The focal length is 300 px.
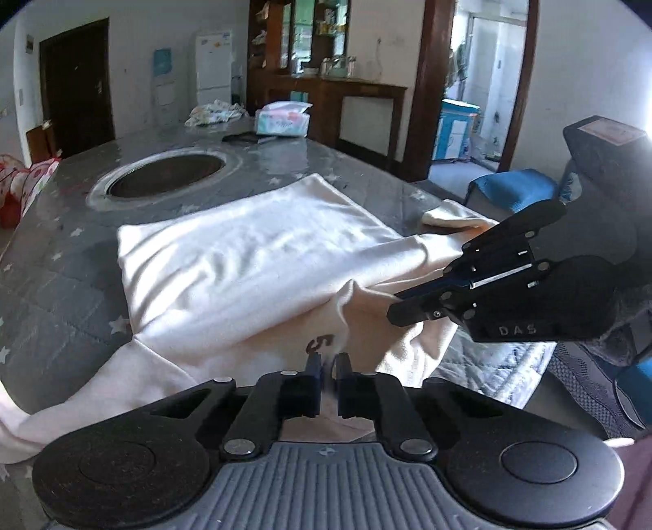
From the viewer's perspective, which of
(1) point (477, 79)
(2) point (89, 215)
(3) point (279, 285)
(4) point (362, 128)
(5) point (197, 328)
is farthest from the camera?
(1) point (477, 79)

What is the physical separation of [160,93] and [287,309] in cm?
445.9

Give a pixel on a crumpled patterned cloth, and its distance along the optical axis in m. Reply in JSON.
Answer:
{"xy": [214, 112], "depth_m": 0.843}

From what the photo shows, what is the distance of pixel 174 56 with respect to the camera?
2763mm

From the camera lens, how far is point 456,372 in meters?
0.203

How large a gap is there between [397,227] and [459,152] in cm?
321.3

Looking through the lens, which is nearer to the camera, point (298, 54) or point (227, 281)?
point (227, 281)

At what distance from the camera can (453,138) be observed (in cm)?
265.8

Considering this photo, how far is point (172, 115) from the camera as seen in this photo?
3283mm

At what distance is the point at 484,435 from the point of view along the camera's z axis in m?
0.058

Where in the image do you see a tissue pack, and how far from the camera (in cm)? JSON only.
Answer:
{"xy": [281, 120], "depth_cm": 61.9}

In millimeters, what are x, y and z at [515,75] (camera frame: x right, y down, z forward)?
(2341, -2640, 2536)

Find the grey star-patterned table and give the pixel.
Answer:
(53, 253)

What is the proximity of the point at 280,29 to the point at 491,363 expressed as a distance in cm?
447.7

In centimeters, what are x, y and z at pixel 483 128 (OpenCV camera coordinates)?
(199.8, -203.8, 313.1)

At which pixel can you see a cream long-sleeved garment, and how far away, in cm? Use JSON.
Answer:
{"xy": [253, 253], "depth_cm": 27.7}

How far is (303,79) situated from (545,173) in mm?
1582

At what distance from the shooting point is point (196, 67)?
9.168 ft

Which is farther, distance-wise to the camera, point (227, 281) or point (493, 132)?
point (493, 132)

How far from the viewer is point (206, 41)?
8.582 ft

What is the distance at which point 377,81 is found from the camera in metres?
2.017
